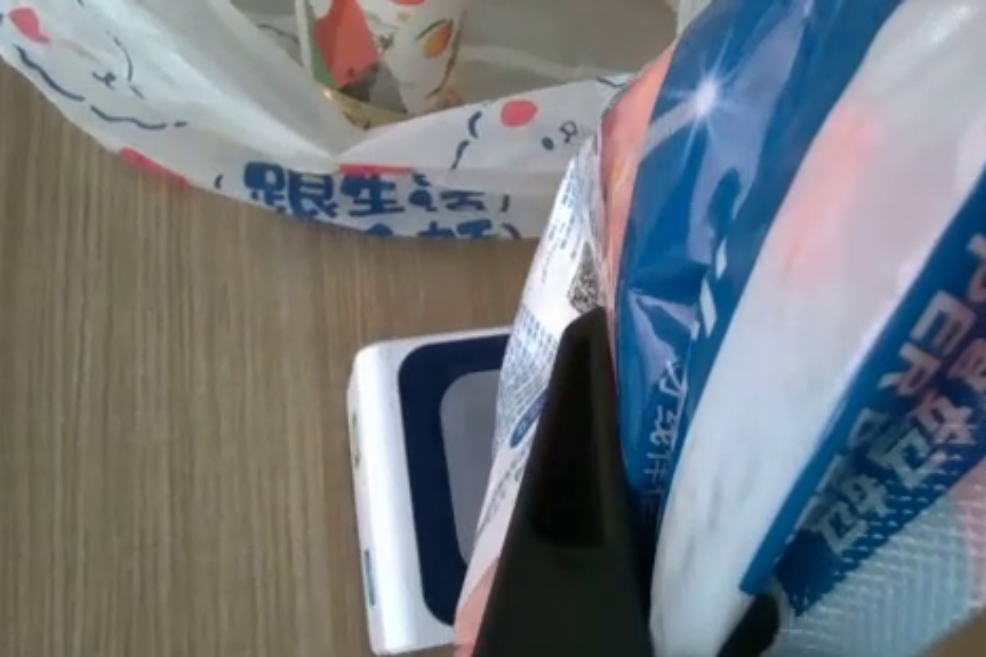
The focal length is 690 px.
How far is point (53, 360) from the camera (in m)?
0.24
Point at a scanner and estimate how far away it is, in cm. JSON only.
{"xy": [414, 497], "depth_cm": 19.9}
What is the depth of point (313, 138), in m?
0.20
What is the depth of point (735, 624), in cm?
6.5
